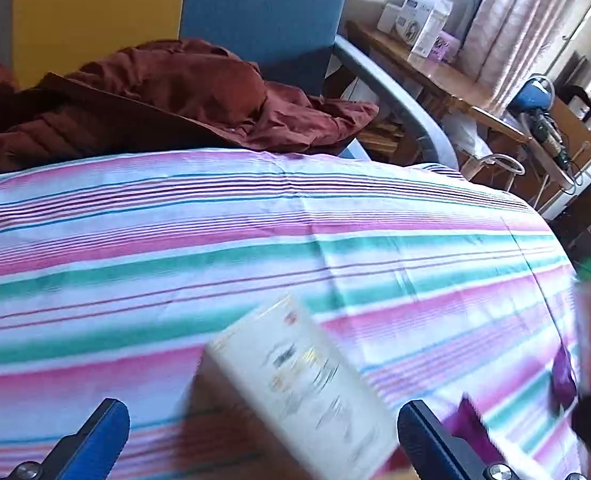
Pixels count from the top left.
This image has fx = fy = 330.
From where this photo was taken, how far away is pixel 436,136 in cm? 53
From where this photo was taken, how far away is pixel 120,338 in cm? 16
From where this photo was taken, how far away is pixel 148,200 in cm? 22
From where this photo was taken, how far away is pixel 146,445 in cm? 13
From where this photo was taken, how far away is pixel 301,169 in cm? 30
